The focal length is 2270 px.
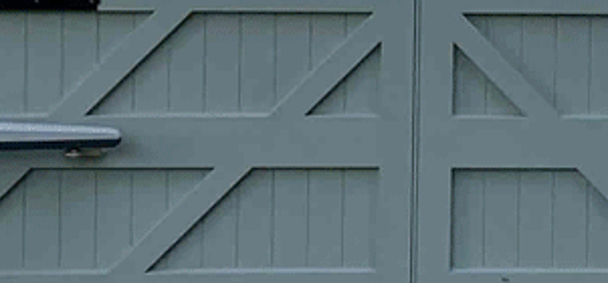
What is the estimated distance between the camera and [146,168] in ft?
28.6

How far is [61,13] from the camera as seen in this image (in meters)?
8.64

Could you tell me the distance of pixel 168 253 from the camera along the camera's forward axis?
876 centimetres

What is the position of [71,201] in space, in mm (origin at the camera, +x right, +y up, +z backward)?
(-886, -228, -8732)

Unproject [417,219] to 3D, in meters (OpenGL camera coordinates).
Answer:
(0.43, -0.30, -8.69)

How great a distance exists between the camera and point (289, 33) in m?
8.66

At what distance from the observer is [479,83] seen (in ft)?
28.4

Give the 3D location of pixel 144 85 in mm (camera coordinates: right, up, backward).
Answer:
(-606, 211, -8678)

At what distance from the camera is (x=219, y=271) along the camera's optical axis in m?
8.76

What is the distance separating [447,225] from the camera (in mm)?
8694

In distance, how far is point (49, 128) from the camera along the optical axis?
8.58 meters

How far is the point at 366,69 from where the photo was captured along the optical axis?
8.66 metres
